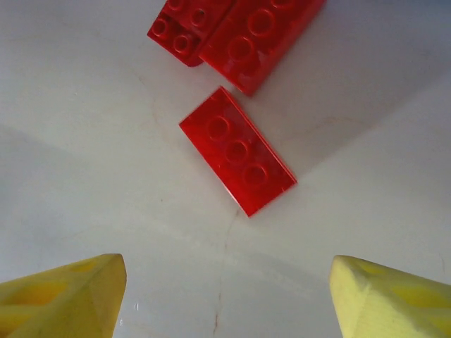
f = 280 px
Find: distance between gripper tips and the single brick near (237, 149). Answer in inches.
2.7 inches.
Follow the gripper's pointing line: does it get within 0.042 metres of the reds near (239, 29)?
No
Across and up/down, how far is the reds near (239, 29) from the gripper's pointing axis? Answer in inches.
Move 0.2 inches to the right and 2.9 inches up.
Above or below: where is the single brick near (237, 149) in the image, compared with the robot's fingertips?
In the image, the single brick near (237, 149) is above the robot's fingertips.
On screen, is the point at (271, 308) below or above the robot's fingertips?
The point at (271, 308) appears below the robot's fingertips in the image.
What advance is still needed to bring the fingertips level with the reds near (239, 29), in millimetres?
Still 86 millimetres.
